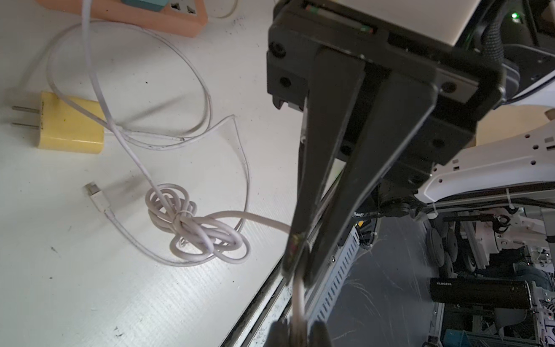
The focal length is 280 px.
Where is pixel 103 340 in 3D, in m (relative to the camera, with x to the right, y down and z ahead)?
(-0.148, 0.134, 0.253)

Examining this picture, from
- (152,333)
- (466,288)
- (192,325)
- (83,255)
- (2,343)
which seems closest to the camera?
(2,343)

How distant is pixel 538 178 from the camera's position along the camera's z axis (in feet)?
1.075

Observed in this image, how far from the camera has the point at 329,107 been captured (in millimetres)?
117

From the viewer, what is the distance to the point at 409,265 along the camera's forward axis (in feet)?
2.290

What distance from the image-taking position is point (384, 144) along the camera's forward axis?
0.366 ft

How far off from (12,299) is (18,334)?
0.079ft

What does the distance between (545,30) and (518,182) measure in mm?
227

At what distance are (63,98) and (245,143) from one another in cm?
20.3

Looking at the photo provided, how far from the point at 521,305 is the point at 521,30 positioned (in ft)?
2.405

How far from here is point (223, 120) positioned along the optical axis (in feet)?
1.241

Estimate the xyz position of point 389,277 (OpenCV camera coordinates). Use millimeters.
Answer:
(254, 219, 613)

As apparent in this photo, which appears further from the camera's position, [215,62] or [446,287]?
[446,287]

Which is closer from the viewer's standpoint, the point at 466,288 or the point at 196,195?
the point at 196,195

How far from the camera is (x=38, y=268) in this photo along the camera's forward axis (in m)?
0.234

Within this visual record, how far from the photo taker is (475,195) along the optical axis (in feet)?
1.272

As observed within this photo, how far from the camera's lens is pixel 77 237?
0.834 feet

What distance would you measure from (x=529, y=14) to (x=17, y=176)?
0.388 m

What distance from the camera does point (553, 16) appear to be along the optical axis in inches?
7.39

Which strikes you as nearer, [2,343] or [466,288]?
[2,343]

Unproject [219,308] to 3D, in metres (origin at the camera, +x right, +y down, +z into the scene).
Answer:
(-0.065, 0.146, 0.330)

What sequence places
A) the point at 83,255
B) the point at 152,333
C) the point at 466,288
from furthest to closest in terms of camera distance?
1. the point at 466,288
2. the point at 152,333
3. the point at 83,255

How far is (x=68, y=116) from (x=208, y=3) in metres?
0.246
